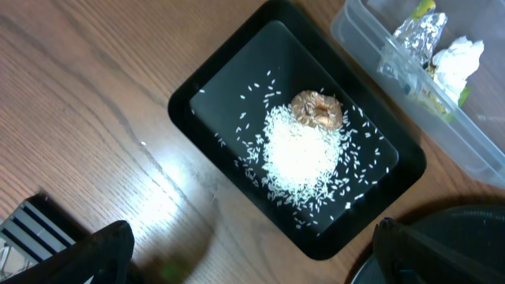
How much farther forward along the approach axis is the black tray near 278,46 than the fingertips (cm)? 26.5 cm
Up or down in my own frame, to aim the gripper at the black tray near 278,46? Up
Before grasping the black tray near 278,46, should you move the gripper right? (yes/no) Yes
